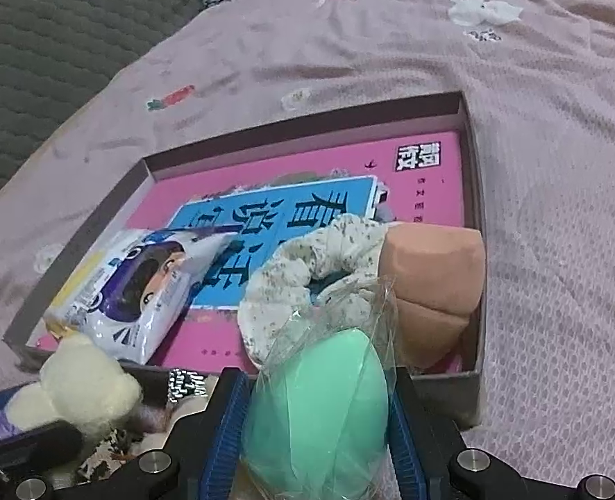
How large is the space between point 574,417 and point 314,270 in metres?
0.138

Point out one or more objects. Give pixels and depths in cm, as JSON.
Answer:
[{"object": "green sponge", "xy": [318, 431], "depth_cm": 9.6}]

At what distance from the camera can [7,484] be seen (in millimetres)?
115

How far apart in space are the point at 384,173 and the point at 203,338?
15.9 cm

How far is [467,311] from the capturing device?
5.44 inches

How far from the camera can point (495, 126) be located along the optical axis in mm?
276

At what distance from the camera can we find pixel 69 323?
250 millimetres

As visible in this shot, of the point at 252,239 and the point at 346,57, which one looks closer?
the point at 252,239

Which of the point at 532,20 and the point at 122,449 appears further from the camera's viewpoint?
the point at 532,20

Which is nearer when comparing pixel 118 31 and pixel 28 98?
pixel 28 98

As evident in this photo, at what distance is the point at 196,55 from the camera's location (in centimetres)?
65.8

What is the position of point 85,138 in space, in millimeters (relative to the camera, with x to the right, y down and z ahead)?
(-336, -171, 574)

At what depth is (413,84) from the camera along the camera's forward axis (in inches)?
14.01

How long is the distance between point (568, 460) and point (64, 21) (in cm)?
111.2

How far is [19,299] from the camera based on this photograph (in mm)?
347

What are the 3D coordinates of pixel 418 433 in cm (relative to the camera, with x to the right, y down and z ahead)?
(2.5, 4.1, 8.8)

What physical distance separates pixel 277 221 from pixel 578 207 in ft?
0.616

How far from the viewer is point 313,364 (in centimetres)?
10.4
